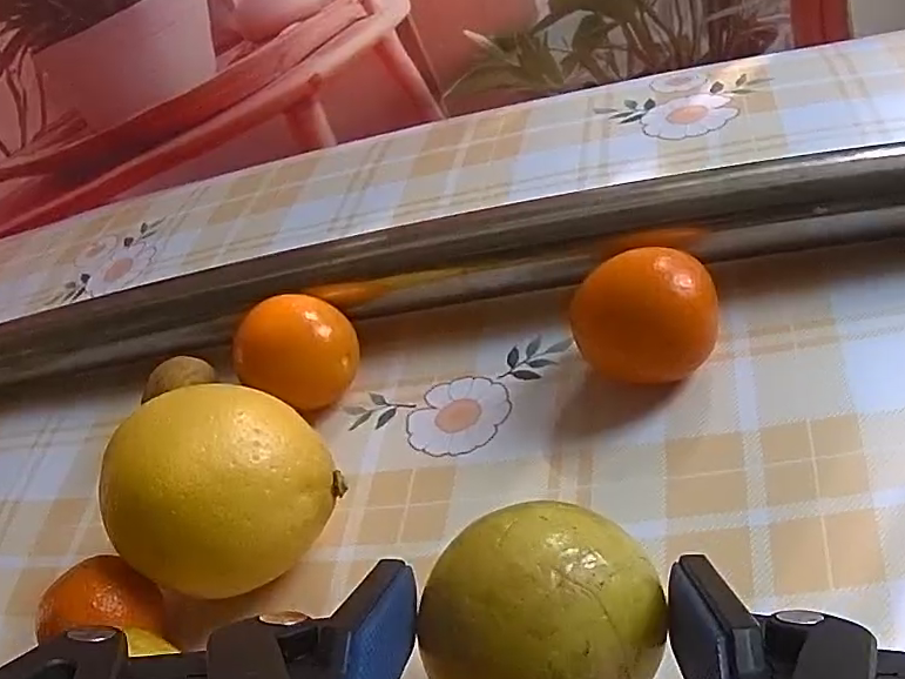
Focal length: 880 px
Should a person facing the camera turn left to look at the small orange at (x=643, y=318)?
1. yes 2. no
Answer:
1
Suppose you list the objects from nearest to farthest relative to the camera. Is the yellow-green round fruit at (x=539, y=610) listed later than the small orange at (x=643, y=318)?
1. yes 2. no
Answer:
2
If a hand at the photo's centre retreats from the small orange at (x=643, y=318), does it go right or left?
1. right 2. left
Answer:
2
